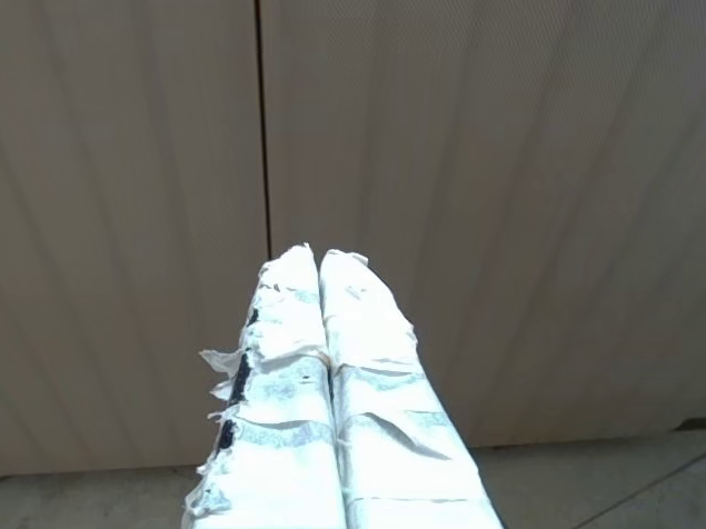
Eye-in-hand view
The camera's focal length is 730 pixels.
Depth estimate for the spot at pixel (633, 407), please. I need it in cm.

Roughly 76.1 cm from the viewpoint.

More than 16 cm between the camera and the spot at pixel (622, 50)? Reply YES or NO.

YES

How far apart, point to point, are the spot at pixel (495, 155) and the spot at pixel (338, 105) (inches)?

Around 4.1 in.

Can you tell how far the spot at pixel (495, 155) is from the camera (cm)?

Its depth is about 44.0 cm.

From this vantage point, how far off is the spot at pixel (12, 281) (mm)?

The depth is 468 mm.

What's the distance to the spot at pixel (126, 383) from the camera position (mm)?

Its depth is about 597 mm.

